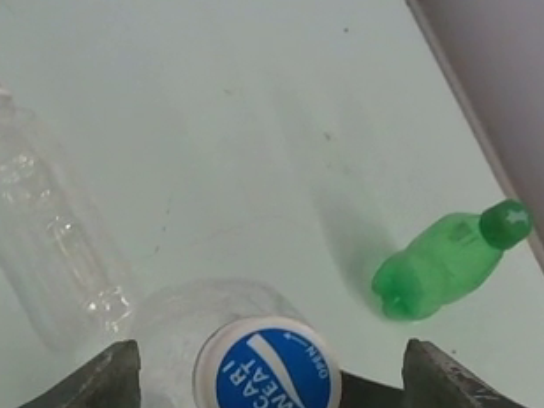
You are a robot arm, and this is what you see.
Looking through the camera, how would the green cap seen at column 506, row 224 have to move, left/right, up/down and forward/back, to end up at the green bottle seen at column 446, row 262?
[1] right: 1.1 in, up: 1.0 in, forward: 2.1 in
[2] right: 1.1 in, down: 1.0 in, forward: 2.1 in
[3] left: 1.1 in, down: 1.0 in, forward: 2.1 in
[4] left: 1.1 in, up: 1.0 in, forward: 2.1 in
3
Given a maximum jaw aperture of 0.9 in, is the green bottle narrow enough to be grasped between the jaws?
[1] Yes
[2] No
2
